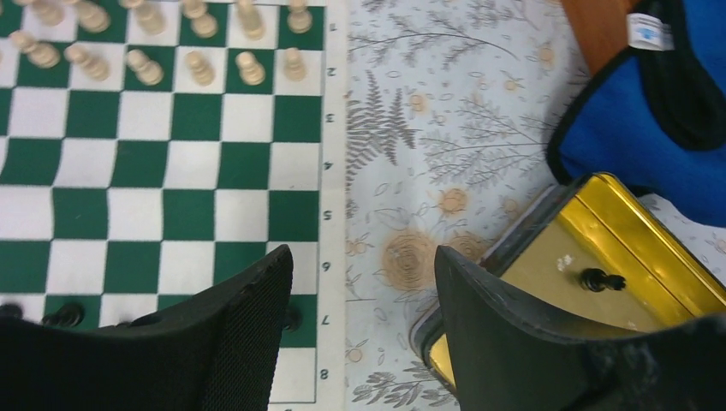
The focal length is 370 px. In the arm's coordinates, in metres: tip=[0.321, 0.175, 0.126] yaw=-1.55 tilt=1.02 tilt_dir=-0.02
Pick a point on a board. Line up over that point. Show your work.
Board: pixel (172, 175)
Spot straight below the gripper: (356, 258)
Gap right in the image ≈ -0.132 m
Gap up in the image ≈ 0.060 m
Image right, in the arm's axes = (cos(yaw), sin(yaw)) = (cos(-1.55), sin(-1.55)) = (0.021, -1.000)
Image up, in the arm's axes = (-sin(yaw), cos(yaw)) = (1.000, 0.021)
Move = gap right × image right + gap up × image up = -0.132 × (0.021, -1.000) + 0.060 × (1.000, 0.021) = (0.057, 0.133) m
Target = tip + move = (0.321, 0.175) + (0.057, 0.133) = (0.378, 0.308) m
Distance to move = √(0.057² + 0.133²) = 0.145 m
Lined up before moving (within 0.02 m)? 0.145 ≥ 0.02, so no
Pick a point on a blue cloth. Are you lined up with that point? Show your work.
Blue cloth: pixel (611, 139)
Spot straight below the gripper: (356, 258)
Gap right in the image ≈ 0.169 m
Gap up in the image ≈ 0.077 m
Image right, in the arm's axes = (cos(yaw), sin(yaw)) = (cos(-1.55), sin(-1.55)) = (0.021, -1.000)
Image up, in the arm's axes = (-sin(yaw), cos(yaw)) = (1.000, 0.021)
Move = gap right × image right + gap up × image up = 0.169 × (0.021, -1.000) + 0.077 × (1.000, 0.021) = (0.081, -0.167) m
Target = tip + move = (0.321, 0.175) + (0.081, -0.167) = (0.402, 0.008) m
Distance to move = √(0.081² + (-0.167)²) = 0.186 m
Lined up (within 0.02 m)? 0.186 ≥ 0.02, so no
